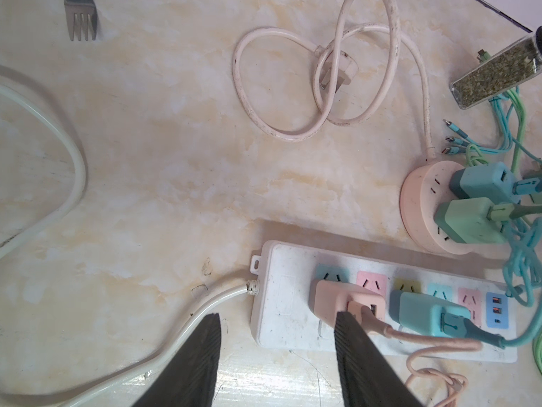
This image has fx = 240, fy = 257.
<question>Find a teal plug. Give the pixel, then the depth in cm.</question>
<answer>(424, 314), 19.0 cm</answer>
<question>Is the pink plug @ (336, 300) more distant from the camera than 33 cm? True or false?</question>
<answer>False.</answer>
